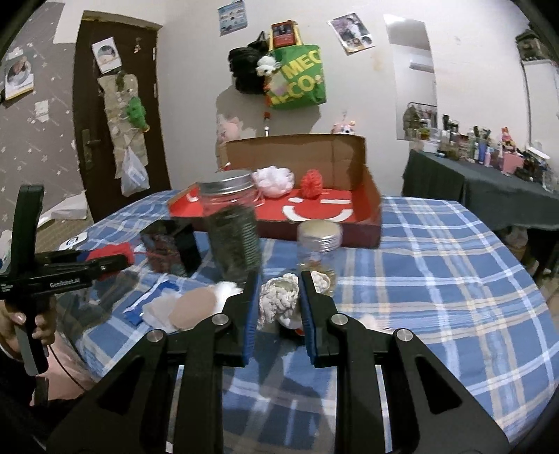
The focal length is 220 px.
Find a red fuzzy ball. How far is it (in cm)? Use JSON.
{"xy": [311, 183], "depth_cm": 45.6}
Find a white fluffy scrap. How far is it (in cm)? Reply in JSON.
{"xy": [274, 182], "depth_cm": 47.0}
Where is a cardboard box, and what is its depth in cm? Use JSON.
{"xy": [336, 155], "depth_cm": 48.4}
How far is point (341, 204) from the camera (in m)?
0.442
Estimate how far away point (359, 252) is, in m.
0.278
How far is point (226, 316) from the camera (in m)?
0.073
